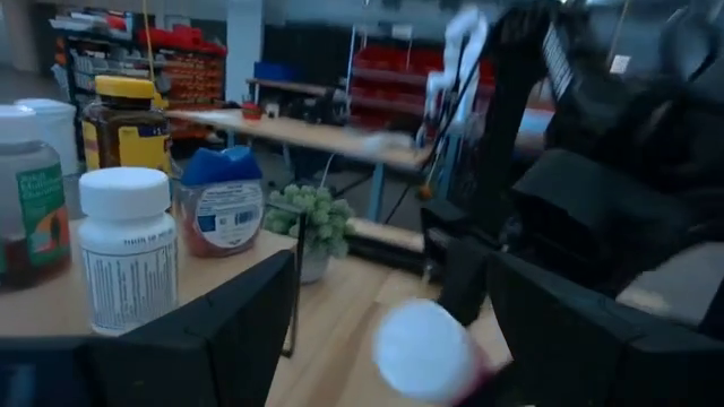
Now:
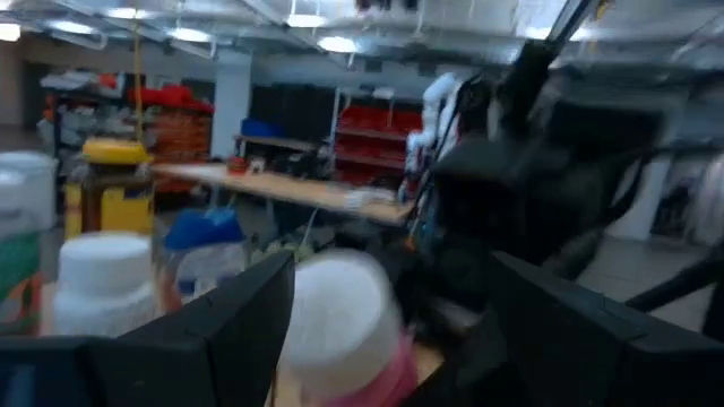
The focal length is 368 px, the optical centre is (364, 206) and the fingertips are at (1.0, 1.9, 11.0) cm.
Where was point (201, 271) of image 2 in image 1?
[220, 208]
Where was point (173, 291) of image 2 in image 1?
[194, 228]
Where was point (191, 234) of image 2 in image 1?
[208, 170]
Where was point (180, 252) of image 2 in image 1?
[198, 189]
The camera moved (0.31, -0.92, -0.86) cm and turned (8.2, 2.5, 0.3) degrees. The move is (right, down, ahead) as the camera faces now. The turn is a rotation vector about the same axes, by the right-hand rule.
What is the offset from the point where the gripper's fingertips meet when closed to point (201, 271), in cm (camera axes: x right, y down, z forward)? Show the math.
Same point in image 1: (220, 208)
Lens distortion: small
Without the rotation = (220, 208) rotated by (-8.2, -2.5, -0.3) degrees = (200, 262)
Disparity in y = 262 − 271 = -9 px, too small to triangulate
Depth ≈ 30.2 cm
Right of the camera = (x − centre x) × depth ÷ focal length = (201 − 364) × 30.2 ÷ 368 = -13.4 cm
Down from the camera = (y − centre y) × depth ÷ focal length = (271 − 206) × 30.2 ÷ 368 = 5.3 cm
From the fingertips = (right, down, depth) − fingertips = (-13.4, 5.3, 30.2) − (1.0, 1.9, 11.0) = (-14.4, 3.4, 19.2) cm
Between the fingers? no
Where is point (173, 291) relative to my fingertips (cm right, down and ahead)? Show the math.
Same point in image 1: (194, 228)
Lens distortion: small
Without the rotation = (194, 228) rotated by (-8.2, -2.5, -0.3) degrees = (171, 284)
Disparity in y = 284 − 291 = -7 px, too small to triangulate
Depth ≈ 29.8 cm
Right of the camera = (x − centre x) × depth ÷ focal length = (173 − 364) × 29.8 ÷ 368 = -15.5 cm
Down from the camera = (y − centre y) × depth ÷ focal length = (291 − 206) × 29.8 ÷ 368 = 6.9 cm
From the fingertips = (right, down, depth) − fingertips = (-15.5, 6.9, 29.8) − (1.0, 1.9, 11.0) = (-16.5, 5.0, 18.8) cm
Between the fingers? no
